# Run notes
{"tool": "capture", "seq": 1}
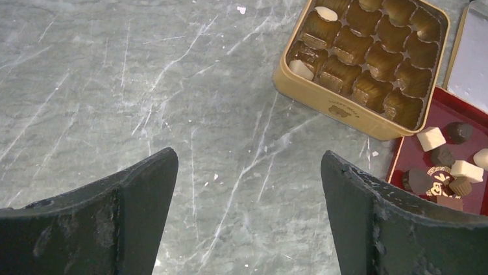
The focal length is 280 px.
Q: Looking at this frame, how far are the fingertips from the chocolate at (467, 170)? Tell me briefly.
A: Approximately 352 mm.
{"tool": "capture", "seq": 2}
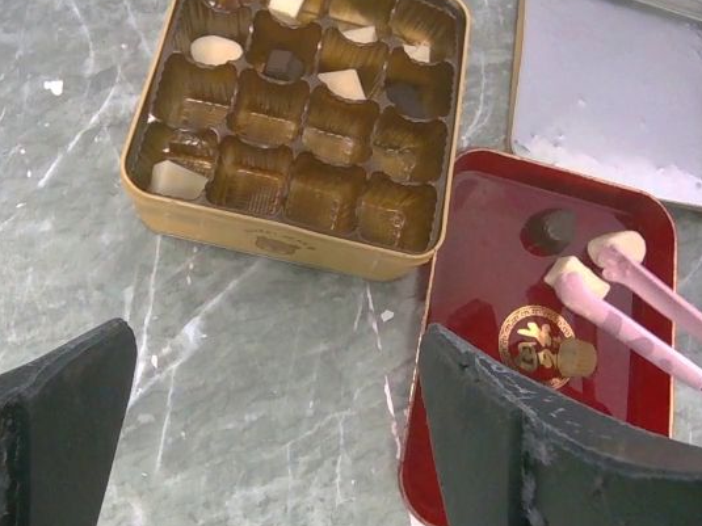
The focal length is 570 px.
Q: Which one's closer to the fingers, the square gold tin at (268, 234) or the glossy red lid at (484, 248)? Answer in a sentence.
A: It's the square gold tin.
